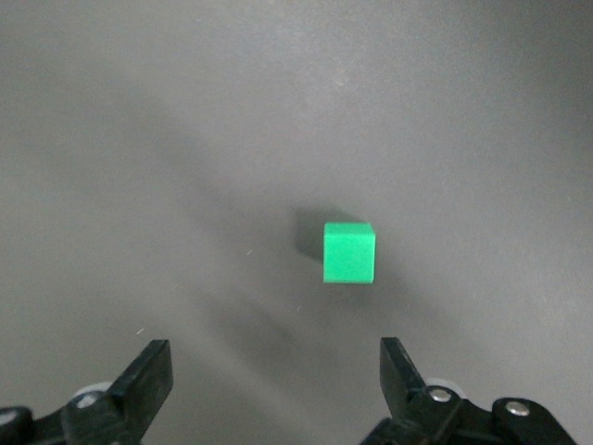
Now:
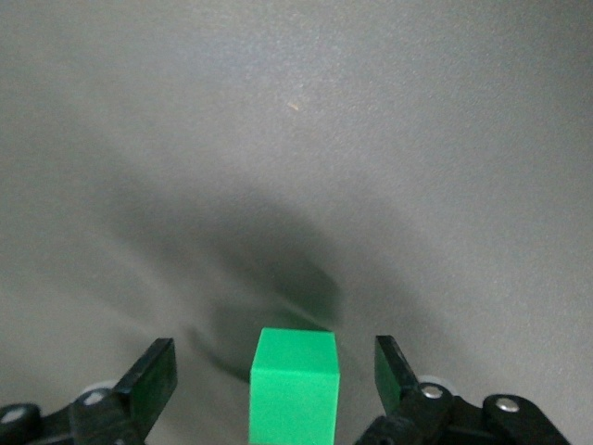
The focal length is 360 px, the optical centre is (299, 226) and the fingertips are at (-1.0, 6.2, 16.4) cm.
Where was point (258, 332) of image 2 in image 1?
[322, 226]
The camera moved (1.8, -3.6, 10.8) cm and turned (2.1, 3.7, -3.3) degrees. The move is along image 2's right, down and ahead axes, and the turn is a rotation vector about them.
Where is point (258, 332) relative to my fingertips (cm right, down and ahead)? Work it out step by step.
Same point in image 1: (322, 226)
Lens distortion: small
Without the rotation = (322, 226) rotated by (-2.1, -3.7, 3.3) degrees = (298, 240)
Disparity in y = 240 - 332 = -92 px
Pixels from centre = 240 - 226 = 14 px
Depth = (focal length * move down - pixels from centre * move ahead) / disparity = (360 * (-3.6) - 14 * 10.8) / (-92) = (-1296 - 151.2) / (-92) = -1447.2 / (-92) = 15.7 cm
Right of the camera = (x - centre x) * depth / focal length = (258 - 299) * 15.7 / 360 = -1.8 cm
Down from the camera = (y - centre y) * depth / focal length = (332 - 226) * 15.7 / 360 = 4.6 cm
From the fingertips = (right, down, depth) - fingertips = (-1.8, 4.6, 15.7) - (-1.0, 6.2, 16.4) = (-0.8, -1.6, -0.7) cm
Between the fingers? maybe
